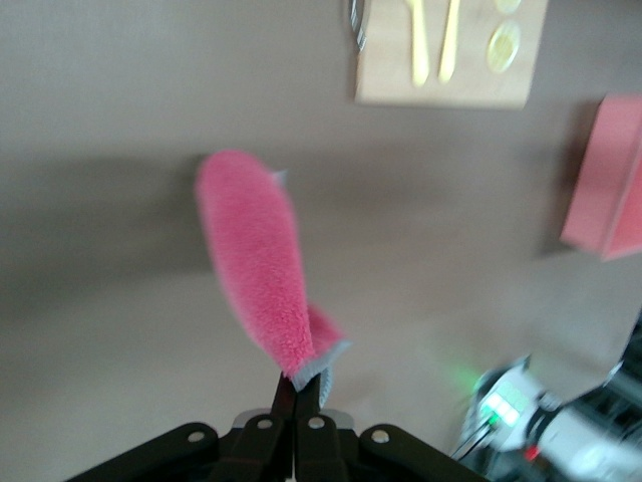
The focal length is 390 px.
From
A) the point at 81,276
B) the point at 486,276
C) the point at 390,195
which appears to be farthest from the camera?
the point at 486,276

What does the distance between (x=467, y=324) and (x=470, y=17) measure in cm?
56.9

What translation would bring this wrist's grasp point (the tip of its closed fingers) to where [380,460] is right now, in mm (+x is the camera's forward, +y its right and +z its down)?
(-63, 25, -6)

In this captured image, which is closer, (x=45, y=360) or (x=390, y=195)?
(x=45, y=360)

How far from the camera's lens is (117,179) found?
409mm

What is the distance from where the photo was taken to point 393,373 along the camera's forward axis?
75.4 centimetres

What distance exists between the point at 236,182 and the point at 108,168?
242 mm

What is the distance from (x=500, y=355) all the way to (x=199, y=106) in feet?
2.837

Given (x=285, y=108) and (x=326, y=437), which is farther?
(x=285, y=108)

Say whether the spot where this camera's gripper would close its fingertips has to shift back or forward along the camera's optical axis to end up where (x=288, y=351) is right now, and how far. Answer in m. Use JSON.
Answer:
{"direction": "back", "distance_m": 0.021}

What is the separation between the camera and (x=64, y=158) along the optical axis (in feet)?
1.249

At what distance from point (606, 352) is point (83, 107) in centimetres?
154.3

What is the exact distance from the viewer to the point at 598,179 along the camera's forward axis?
2.608ft

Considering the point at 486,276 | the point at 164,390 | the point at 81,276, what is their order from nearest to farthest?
the point at 81,276 → the point at 164,390 → the point at 486,276

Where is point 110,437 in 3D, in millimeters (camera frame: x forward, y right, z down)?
(512, -284, 255)

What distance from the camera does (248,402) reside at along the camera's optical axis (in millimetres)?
604

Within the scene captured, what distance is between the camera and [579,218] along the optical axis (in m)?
0.838

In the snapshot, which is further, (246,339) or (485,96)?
(485,96)

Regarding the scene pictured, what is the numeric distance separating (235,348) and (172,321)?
0.104 m

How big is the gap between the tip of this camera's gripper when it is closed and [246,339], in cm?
41.8

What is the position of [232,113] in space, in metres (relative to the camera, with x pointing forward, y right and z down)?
(0.442, -0.105, -0.150)

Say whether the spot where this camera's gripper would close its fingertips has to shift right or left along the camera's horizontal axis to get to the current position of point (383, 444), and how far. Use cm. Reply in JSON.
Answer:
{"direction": "right", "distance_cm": 2.7}

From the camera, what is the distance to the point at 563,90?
0.703 meters

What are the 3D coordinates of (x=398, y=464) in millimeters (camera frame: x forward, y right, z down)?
(97, 19, 55)

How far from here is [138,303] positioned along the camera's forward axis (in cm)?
46.8

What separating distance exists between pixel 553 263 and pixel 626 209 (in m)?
0.182

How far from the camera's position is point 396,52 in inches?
19.91
